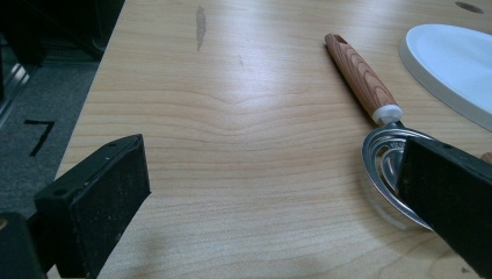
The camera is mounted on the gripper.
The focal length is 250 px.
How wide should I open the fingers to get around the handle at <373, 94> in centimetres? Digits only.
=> 1.9
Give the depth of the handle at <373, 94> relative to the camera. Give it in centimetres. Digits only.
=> 17.8
